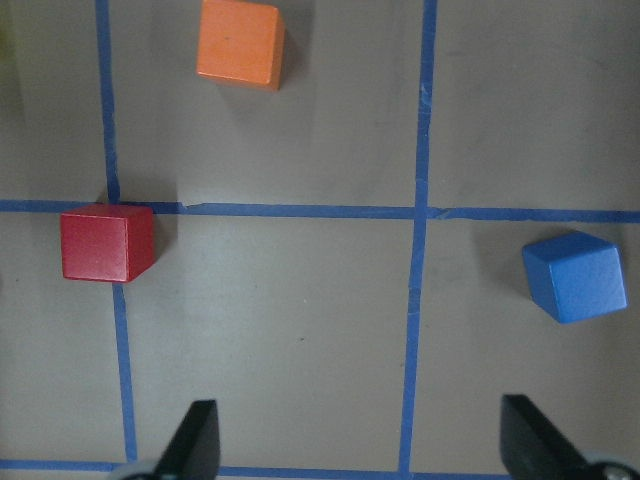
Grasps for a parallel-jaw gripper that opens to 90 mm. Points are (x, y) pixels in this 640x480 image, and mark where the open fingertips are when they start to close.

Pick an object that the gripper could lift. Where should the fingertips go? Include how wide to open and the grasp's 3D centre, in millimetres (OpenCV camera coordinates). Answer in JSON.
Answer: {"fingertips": [[91, 285], [129, 189]], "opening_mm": 84, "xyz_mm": [-167, 1, 356]}

